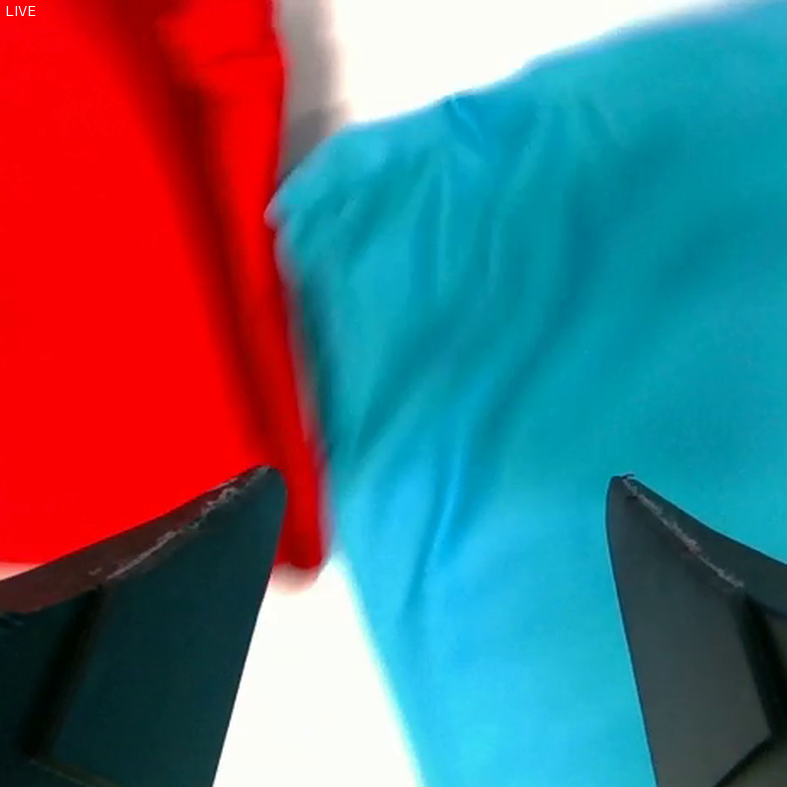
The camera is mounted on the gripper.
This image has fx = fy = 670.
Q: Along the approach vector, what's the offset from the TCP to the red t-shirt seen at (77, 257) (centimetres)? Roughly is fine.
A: approx. 8 cm
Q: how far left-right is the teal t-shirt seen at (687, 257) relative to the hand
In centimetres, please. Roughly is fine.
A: right: 7 cm
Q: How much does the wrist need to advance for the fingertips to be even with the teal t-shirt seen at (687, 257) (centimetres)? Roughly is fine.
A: approx. 9 cm
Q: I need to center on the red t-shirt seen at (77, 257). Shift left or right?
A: left
